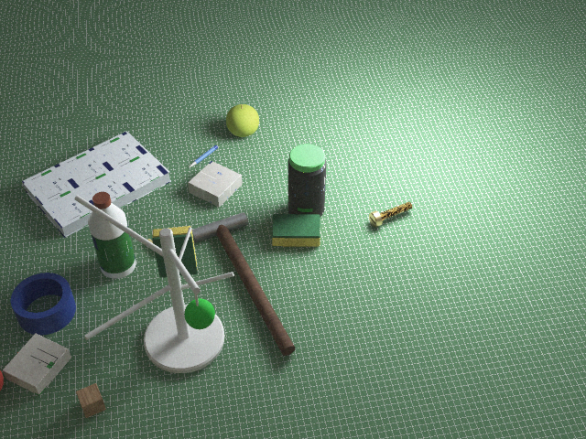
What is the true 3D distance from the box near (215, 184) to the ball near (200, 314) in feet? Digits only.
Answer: 1.8
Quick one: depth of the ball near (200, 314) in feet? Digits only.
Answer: 3.5
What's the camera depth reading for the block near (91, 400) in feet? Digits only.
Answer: 4.0
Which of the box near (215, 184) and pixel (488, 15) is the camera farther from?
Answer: pixel (488, 15)
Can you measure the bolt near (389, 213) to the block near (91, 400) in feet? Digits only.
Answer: 2.2
